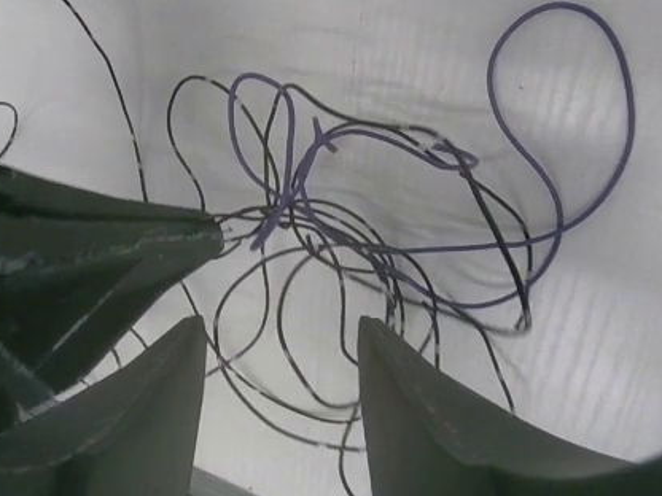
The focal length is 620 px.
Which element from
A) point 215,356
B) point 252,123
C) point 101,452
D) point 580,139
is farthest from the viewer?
point 215,356

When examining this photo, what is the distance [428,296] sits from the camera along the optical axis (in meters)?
0.24

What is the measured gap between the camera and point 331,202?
25.0 cm

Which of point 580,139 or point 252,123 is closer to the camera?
point 580,139

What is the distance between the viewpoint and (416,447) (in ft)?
0.29

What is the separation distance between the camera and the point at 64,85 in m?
0.29

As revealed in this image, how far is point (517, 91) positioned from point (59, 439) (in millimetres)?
190

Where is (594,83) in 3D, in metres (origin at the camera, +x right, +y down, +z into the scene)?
(0.085, -0.054, 0.206)

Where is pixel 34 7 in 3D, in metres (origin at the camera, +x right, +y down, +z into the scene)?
(-0.147, -0.120, 0.295)

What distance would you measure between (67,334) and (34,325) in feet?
0.06

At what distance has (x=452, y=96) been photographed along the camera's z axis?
22.4 cm

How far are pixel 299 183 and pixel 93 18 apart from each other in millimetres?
130

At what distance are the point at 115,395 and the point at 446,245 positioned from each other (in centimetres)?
16.5

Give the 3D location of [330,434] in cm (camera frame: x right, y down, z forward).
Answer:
(-0.1, 8.2, 27.1)

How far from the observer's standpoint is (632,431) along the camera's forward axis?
0.726ft

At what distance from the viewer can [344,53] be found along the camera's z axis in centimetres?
23.7

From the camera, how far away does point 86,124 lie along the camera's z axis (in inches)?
11.57

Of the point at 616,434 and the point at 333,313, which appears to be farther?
the point at 333,313

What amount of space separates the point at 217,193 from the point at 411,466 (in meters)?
0.20

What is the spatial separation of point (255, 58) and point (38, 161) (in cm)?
13.8

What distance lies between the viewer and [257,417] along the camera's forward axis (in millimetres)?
284

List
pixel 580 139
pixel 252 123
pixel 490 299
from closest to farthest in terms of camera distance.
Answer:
1. pixel 580 139
2. pixel 490 299
3. pixel 252 123

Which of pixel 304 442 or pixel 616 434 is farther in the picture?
pixel 304 442
